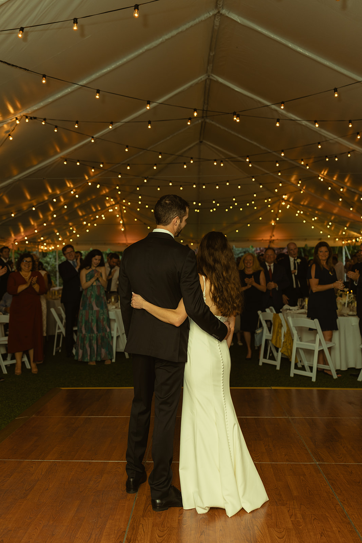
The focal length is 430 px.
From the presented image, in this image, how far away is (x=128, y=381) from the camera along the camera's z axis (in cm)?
507

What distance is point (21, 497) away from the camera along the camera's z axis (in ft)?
7.72

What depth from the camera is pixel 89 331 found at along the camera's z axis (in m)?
6.00

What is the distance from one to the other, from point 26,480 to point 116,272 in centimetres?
502

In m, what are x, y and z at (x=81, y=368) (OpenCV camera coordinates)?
(-1.35, 1.31, 5.88)

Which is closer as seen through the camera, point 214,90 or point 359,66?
point 359,66

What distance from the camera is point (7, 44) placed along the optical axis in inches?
186

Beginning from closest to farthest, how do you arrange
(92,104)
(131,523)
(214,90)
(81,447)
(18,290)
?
(131,523), (81,447), (18,290), (92,104), (214,90)

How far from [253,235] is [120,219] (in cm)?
459

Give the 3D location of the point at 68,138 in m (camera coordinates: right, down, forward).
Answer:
(-2.01, -2.38, 7.78)

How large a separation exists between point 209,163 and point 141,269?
35.3 feet

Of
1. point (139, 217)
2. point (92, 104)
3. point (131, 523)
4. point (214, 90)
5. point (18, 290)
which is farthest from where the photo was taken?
point (139, 217)

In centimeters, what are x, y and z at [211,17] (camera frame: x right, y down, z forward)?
(43, -357, 610)

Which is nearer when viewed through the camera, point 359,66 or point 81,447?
point 81,447

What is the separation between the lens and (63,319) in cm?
790

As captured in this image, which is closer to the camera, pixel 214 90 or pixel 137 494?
pixel 137 494

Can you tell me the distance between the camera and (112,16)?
5148 mm

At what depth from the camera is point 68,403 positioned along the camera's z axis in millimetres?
4082

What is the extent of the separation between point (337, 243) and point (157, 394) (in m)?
13.5

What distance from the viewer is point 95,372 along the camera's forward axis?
18.4ft

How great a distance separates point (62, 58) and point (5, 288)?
3.40m

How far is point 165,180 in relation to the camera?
12.1 meters

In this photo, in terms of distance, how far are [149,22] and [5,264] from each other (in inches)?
155
